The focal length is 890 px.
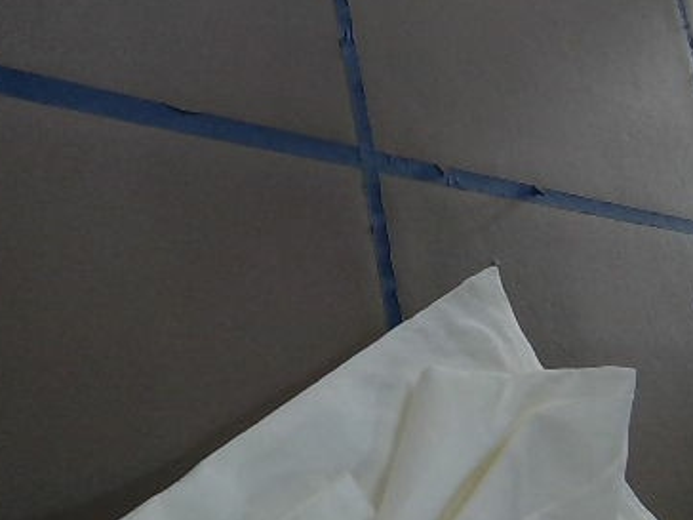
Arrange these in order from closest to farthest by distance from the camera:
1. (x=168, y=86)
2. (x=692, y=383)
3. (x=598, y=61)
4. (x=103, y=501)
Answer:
(x=103, y=501)
(x=168, y=86)
(x=692, y=383)
(x=598, y=61)

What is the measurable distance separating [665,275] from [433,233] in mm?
219

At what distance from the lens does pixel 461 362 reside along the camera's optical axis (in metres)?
0.377

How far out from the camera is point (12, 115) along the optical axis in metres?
0.273

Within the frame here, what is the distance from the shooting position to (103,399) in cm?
26.8

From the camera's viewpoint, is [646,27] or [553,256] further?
[646,27]

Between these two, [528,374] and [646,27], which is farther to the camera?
[646,27]

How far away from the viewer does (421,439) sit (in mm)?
348

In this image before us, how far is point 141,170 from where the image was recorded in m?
0.302

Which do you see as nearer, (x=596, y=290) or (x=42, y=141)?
(x=42, y=141)

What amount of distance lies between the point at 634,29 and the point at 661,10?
2.53 inches

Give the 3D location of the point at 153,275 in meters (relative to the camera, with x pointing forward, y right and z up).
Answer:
(0.293, -0.064, -0.005)

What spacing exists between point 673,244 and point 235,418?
377mm

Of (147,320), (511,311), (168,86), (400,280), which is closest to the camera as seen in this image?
(147,320)

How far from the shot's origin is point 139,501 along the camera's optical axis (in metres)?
0.269

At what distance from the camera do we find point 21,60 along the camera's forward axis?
281 mm

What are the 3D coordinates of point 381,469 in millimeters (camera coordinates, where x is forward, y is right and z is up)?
(336, 13, -79)

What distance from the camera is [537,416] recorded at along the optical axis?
372 mm

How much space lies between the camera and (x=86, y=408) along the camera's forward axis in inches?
10.35

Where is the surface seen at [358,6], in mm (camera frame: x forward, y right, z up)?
(416, 6, 119)

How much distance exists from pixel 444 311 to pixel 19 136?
0.192 meters

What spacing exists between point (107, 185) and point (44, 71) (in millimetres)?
42

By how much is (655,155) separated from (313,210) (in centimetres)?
33.1
